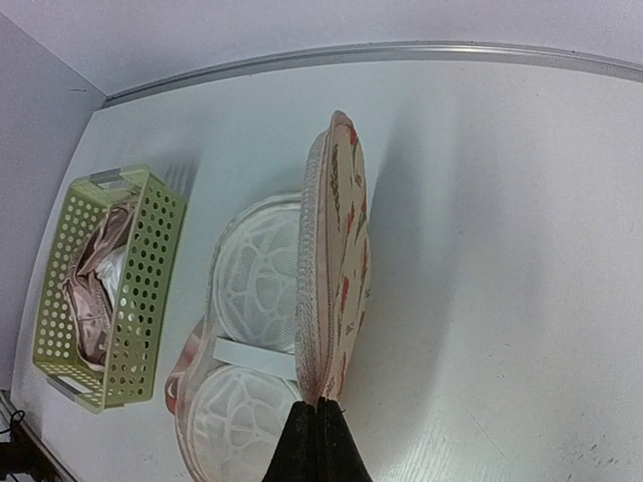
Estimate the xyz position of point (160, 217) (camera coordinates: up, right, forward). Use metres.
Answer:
(0.030, -0.186, 0.389)

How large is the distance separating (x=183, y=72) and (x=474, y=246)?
588 mm

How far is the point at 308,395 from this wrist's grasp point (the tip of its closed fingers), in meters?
0.006

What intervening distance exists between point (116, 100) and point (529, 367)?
0.883 meters

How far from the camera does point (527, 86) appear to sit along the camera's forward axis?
12.35 inches

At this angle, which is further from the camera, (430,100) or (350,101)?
(350,101)

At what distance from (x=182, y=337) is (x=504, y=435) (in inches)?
13.87

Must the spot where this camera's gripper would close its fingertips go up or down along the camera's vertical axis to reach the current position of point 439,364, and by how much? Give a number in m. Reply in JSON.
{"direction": "down", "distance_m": 0.054}

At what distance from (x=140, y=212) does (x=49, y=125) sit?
0.506m

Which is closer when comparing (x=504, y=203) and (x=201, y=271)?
(x=504, y=203)

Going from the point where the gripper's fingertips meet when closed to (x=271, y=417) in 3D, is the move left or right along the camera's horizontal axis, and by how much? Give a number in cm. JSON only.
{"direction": "left", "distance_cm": 4.1}

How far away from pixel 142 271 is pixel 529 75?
0.504 m

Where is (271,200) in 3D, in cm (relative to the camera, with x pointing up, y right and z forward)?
(4.2, -4.4, 34.8)

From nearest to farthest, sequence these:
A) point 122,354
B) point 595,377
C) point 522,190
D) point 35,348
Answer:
1. point 595,377
2. point 522,190
3. point 122,354
4. point 35,348

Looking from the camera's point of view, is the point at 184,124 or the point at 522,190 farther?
the point at 184,124

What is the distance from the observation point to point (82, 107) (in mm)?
651

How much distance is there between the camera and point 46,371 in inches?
13.93

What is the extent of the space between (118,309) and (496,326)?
0.371m

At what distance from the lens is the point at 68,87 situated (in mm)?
605

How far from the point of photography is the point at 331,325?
99mm

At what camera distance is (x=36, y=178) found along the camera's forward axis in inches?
22.61

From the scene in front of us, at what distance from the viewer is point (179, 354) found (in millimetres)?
370

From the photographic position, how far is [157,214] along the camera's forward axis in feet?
1.255

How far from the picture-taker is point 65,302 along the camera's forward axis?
0.430m

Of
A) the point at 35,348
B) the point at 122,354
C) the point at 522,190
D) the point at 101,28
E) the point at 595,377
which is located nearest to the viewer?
the point at 595,377

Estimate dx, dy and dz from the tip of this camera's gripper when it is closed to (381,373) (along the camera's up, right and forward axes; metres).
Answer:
(-0.065, 0.058, 0.193)

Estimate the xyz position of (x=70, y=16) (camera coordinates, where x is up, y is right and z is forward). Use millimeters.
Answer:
(415, -449, 430)
